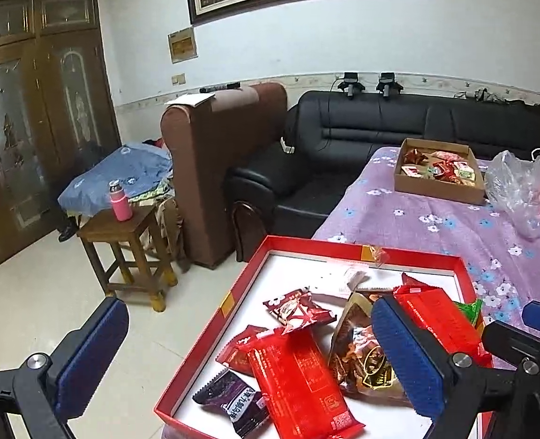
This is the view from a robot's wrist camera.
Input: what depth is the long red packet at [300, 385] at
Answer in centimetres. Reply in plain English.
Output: Looking through the camera, the long red packet at [300, 385] is about 18.6 cm away.
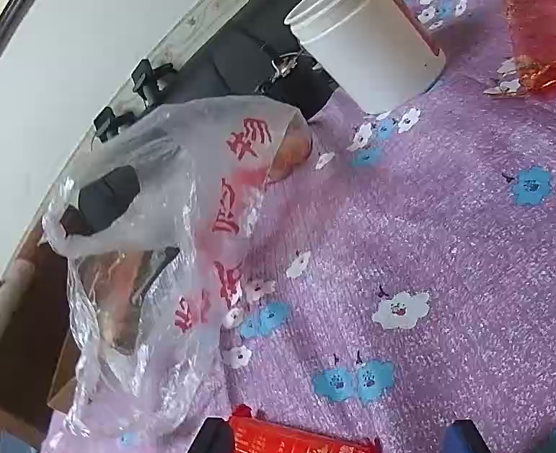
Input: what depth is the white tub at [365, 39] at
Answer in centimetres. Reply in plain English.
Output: Looking through the camera, the white tub at [365, 39] is about 29.7 cm away.
